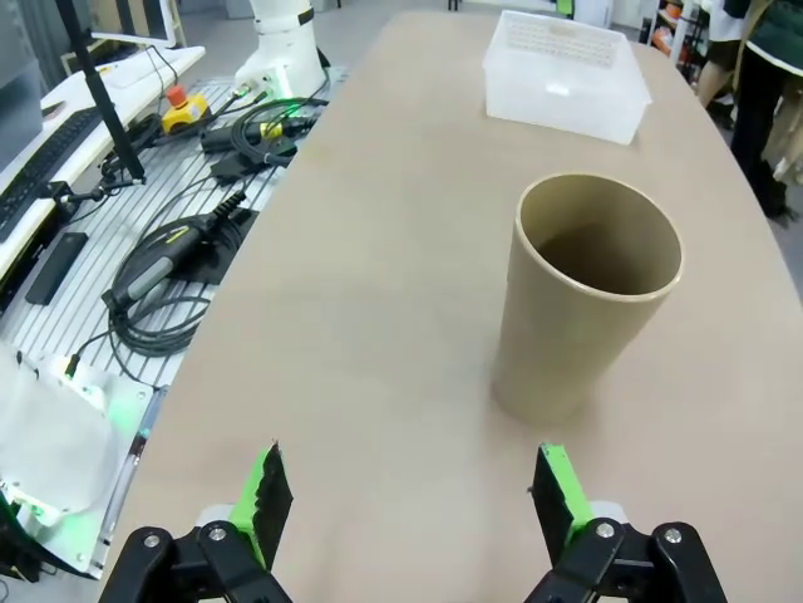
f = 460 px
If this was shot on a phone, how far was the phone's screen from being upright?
53°.

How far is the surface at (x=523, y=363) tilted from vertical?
4°.

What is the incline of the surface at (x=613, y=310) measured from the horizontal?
87°.

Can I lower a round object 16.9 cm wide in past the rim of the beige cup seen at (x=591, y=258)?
No.

